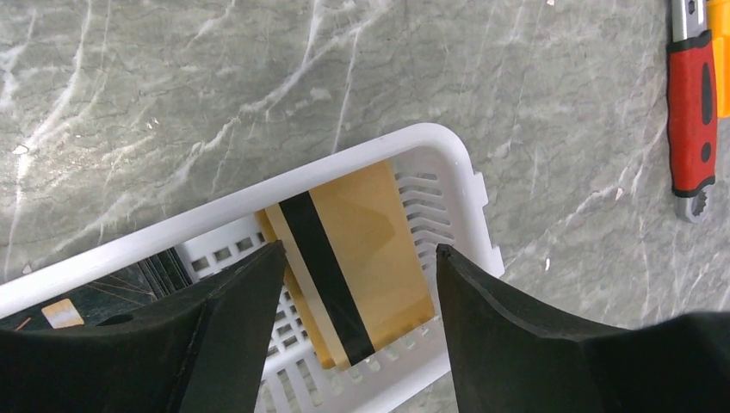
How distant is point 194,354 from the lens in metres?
0.076

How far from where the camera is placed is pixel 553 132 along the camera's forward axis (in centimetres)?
22.0

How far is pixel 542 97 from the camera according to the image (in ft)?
0.697

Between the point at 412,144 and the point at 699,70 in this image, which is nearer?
the point at 412,144

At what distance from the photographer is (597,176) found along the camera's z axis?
9.50 inches

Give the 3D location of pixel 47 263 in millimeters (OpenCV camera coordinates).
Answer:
(-119, 22, 136)

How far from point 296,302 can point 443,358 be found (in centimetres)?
7.3

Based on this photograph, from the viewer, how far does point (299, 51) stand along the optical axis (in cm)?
15.7

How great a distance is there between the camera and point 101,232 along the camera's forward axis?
141mm

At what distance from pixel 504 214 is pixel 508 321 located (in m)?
0.152

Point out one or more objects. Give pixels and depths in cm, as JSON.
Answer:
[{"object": "white slotted plastic basket", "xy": [259, 202], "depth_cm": 13.0}, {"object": "gold-brown plastic card", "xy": [379, 228], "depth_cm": 17.0}]

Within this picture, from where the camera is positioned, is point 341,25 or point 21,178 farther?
point 341,25

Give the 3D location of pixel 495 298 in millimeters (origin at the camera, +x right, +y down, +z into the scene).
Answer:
(30, 22, 90)

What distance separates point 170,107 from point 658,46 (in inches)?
11.50

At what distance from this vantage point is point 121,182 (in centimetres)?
14.0

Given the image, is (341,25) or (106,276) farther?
(341,25)

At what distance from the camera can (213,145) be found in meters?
0.151

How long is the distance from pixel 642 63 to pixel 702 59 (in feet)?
0.121
